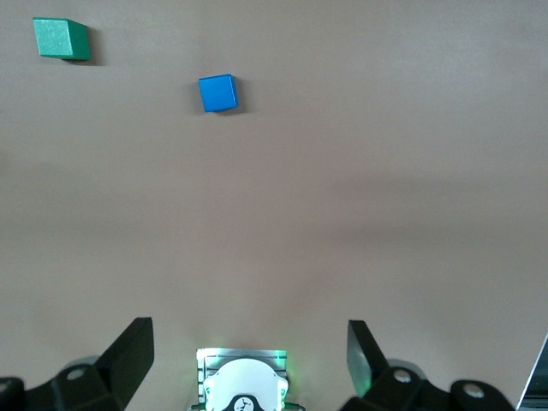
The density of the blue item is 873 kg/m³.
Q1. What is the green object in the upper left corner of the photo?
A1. A cube-shaped block

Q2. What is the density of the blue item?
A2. The density of the blue item is 873 kg/m³.

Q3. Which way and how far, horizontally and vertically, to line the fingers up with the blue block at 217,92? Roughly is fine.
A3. 74 millimetres to the left; 191 millimetres up

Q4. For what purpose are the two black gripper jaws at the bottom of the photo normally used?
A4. They are normally used to grasp and hold objects.

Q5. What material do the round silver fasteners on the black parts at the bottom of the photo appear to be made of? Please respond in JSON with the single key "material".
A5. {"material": "metal"}

